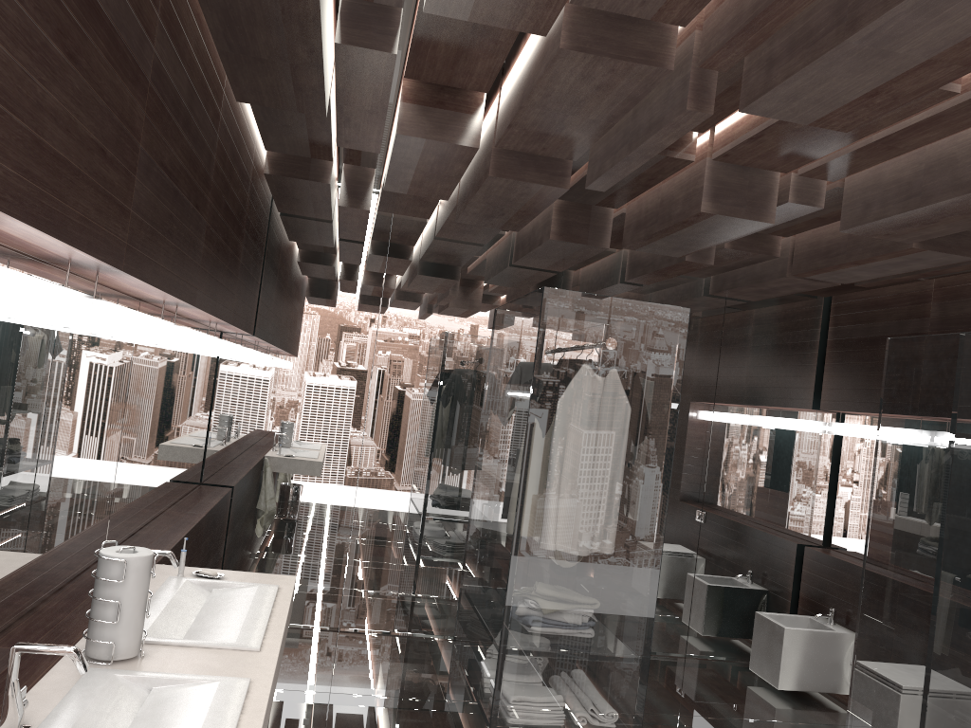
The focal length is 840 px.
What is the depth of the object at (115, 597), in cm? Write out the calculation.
Edge pixels: (126, 546), (111, 662)
Physical size ~ 28.2 cm
Size in the image = sqrt((126 - 111)**2 + (662 - 546)**2) = 117 px
Depth = focal length * physical size / size in the image = 840 * 28.2 / 117 = 202.5 cm
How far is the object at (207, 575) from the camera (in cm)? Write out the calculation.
Edge pixels: (193, 573), (223, 577)
Physical size ~ 10.5 cm
Size in the image = sqrt((223 - 193)**2 + (577 - 573)**2) = 30 px
Depth = focal length * physical size / size in the image = 840 * 10.5 / 30 = 294.0 cm
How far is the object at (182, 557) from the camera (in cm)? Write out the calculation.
Edge pixels: (185, 537), (180, 577)
Physical size ~ 13.6 cm
Size in the image = sqrt((185 - 180)**2 + (577 - 537)**2) = 40 px
Depth = focal length * physical size / size in the image = 840 * 13.6 / 40 = 285.6 cm
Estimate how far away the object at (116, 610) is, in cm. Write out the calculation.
Edge pixels: (127, 546), (109, 664)
Physical size ~ 28.9 cm
Size in the image = sqrt((127 - 109)**2 + (664 - 546)**2) = 119 px
Depth = focal length * physical size / size in the image = 840 * 28.9 / 119 = 204.0 cm
